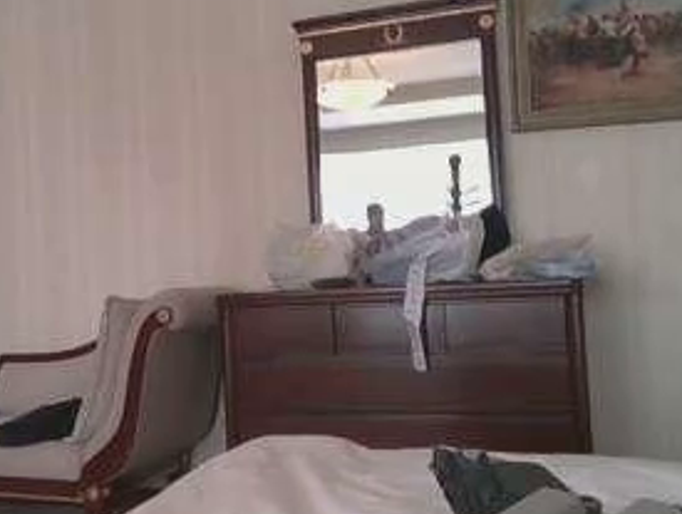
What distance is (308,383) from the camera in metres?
3.288

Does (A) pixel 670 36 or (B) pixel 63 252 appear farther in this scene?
(B) pixel 63 252

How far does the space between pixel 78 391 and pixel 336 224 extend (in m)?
1.222

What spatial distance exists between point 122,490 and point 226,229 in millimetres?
1110

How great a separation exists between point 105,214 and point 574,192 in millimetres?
1831

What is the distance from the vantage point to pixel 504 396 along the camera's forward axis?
3.144 metres

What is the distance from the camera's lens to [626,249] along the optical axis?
3.529 m

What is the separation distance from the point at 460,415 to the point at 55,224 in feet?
6.302

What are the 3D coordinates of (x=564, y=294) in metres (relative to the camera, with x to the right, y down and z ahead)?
(0.654, 0.110, 3.095)

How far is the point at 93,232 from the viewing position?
4014 mm

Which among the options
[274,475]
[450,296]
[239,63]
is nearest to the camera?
[274,475]

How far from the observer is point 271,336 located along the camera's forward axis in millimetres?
3317

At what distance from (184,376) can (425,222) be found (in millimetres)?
1001

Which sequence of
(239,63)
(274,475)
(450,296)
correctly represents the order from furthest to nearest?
1. (239,63)
2. (450,296)
3. (274,475)

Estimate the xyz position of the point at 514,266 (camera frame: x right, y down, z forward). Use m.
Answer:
(0.526, 0.029, 3.188)

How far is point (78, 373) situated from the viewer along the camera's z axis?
3823mm

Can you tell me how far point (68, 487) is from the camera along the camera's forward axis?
318.7 cm

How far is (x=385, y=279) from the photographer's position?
3.321 m

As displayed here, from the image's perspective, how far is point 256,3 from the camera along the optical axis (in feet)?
12.613

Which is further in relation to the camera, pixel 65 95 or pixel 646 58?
pixel 65 95

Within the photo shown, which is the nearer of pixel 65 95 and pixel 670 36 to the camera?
pixel 670 36

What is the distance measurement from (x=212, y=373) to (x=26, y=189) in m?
1.207

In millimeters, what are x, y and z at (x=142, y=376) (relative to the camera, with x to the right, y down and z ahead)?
(-652, 392, 3149)
